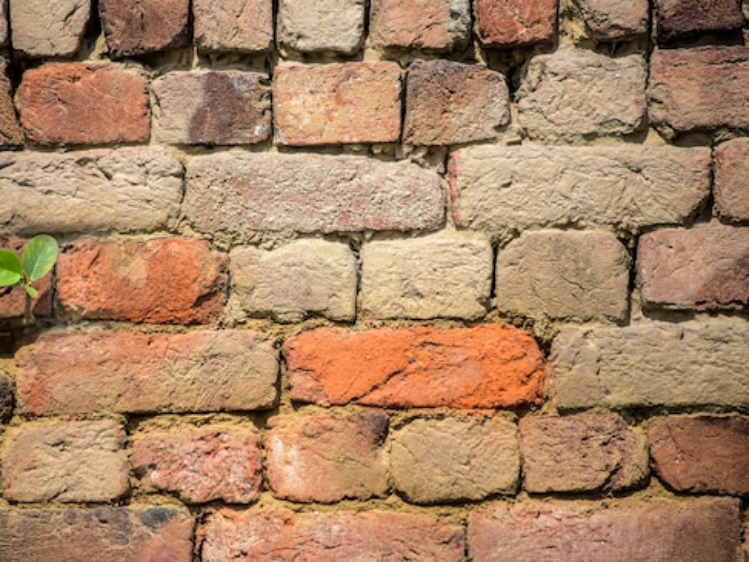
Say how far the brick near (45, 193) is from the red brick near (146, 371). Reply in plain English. Looks like 18.4 centimetres.
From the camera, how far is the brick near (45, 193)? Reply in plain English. The brick near (45, 193) sits about 118.3 centimetres away.
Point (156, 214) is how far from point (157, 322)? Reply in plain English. roughly 9.7 centimetres
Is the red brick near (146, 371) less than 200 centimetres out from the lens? Yes.
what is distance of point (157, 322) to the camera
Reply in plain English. Looks like 118.5 centimetres.
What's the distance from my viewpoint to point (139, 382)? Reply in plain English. Somewhere near 117.7 centimetres.
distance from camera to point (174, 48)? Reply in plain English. Looks like 118.7 centimetres.
